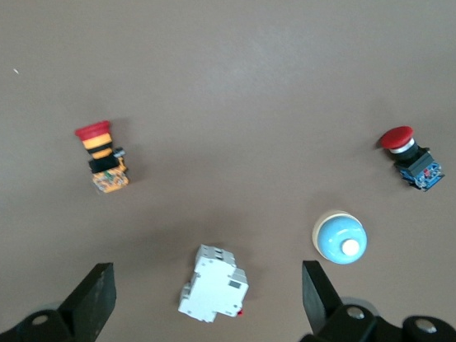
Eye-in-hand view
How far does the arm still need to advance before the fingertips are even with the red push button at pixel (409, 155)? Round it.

22 centimeters forward.

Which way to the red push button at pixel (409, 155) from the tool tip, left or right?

It's right for the red push button at pixel (409, 155).

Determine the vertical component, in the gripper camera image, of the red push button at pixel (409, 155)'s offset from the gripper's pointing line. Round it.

Shift 3 centimeters up to line up.

